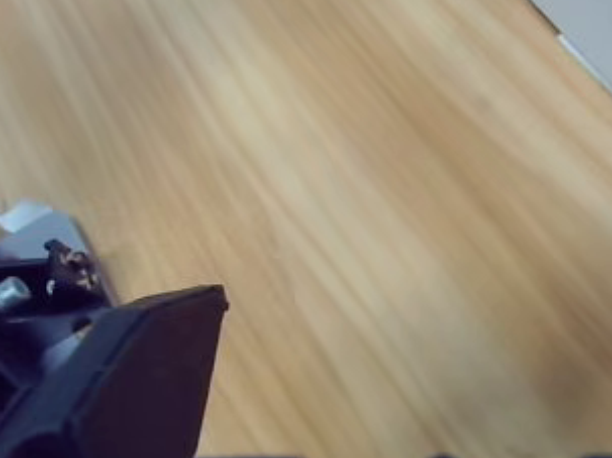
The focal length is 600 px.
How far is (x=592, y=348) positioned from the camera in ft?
0.81

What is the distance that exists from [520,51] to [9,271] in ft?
0.90

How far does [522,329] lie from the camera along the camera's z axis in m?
0.26

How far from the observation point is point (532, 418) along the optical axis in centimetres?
23.9

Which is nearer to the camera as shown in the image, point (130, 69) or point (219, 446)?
point (219, 446)

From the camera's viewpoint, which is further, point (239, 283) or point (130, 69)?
point (130, 69)

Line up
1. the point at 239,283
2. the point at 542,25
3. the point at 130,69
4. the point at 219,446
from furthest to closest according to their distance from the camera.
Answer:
the point at 130,69 > the point at 542,25 > the point at 239,283 > the point at 219,446

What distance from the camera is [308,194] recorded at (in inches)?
12.73

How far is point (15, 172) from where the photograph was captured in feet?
1.25

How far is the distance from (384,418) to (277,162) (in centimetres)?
15.1

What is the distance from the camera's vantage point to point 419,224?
0.977 feet

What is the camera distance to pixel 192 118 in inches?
14.46

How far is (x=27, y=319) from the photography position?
11.70 inches

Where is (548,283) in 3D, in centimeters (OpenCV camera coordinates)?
(11.2, 2.4, 26.5)

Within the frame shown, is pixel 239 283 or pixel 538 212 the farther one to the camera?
pixel 239 283

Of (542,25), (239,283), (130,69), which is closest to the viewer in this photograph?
(239,283)

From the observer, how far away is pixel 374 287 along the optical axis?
0.29 metres

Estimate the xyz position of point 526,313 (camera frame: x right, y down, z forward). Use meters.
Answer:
(0.100, 0.038, 0.261)

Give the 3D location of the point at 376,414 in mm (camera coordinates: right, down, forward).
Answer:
(30, 82, 260)

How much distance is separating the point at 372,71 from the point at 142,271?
0.16m

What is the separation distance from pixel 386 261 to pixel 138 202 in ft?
0.46

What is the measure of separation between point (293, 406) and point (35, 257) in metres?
0.15

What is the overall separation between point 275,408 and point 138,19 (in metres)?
0.26
